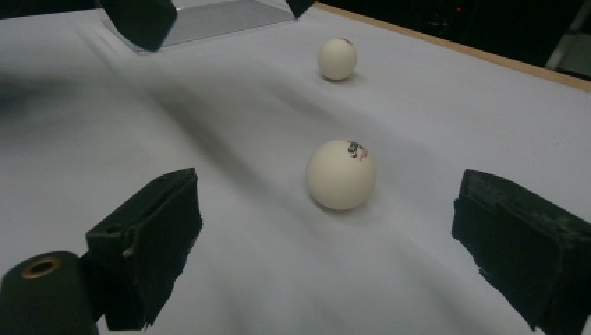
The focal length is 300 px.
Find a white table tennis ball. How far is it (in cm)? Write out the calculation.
Pixel: (342, 169)
Edge pixels: (305, 175), (375, 175)
Size in pixels = 375 - 305 = 70 px
True size ~ 3.8 cm
Depth = focal length * true size / size in pixels = 300 * 3.8 / 70 = 16.3 cm
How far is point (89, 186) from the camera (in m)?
0.191
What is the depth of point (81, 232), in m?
0.164
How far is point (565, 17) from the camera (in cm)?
162.5
